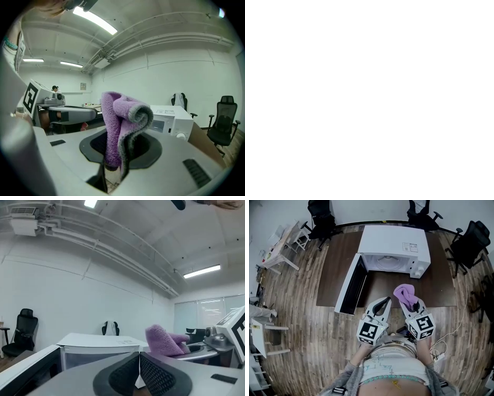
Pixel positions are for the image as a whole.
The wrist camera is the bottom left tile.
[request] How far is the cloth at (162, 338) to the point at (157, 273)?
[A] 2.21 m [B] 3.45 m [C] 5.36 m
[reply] B
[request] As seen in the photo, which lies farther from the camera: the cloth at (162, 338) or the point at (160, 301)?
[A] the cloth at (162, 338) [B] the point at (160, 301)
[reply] B
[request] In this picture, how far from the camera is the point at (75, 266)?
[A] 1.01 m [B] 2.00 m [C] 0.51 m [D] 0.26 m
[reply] B
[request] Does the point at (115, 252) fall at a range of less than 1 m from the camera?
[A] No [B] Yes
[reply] A
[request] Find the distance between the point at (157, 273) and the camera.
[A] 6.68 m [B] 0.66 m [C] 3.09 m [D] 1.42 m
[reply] C
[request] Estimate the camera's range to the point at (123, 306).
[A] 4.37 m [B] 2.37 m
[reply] B
